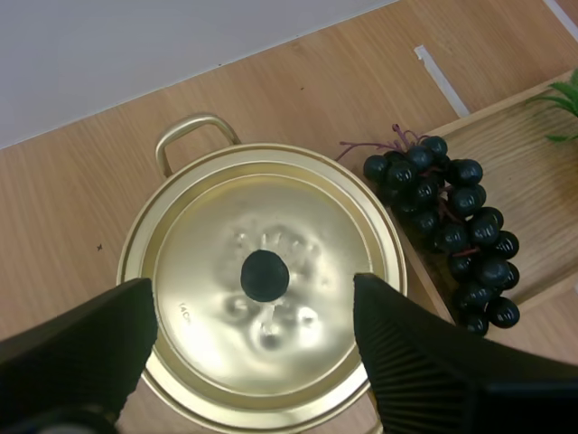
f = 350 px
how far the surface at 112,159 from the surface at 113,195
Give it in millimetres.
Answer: 33 mm.
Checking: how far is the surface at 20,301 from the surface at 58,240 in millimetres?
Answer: 52 mm.
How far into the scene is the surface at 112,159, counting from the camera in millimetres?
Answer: 301 mm.
